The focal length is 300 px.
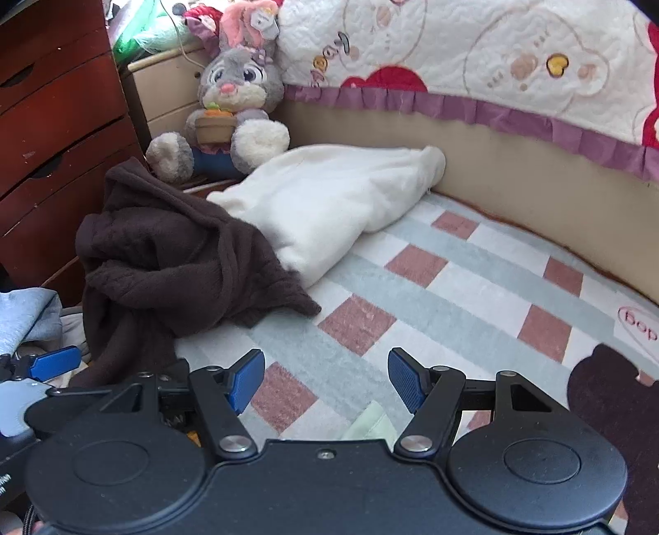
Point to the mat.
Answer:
(454, 296)

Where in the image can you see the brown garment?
(172,264)

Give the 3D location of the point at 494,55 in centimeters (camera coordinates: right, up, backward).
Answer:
(24.8, 32.5, -30.4)

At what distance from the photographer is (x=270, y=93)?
58.9 centimetres

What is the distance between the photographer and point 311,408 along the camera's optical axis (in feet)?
0.903

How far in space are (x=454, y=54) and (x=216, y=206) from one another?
427 millimetres

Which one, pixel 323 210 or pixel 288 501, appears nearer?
pixel 288 501

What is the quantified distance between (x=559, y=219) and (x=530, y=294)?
161mm

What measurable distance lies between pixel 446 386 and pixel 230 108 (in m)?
0.649

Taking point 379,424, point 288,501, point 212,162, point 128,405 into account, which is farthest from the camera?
point 212,162

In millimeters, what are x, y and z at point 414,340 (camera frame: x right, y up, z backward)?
(98, -66, -318)

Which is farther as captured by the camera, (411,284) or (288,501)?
(411,284)

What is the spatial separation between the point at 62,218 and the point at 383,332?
0.526 meters

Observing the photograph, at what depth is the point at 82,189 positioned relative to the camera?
37.5 cm

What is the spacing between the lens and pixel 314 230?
368 millimetres

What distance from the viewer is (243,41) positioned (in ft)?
1.728

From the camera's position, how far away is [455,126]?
17.10 inches

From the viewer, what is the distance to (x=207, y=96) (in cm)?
53.9

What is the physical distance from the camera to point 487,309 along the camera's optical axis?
1.090ft
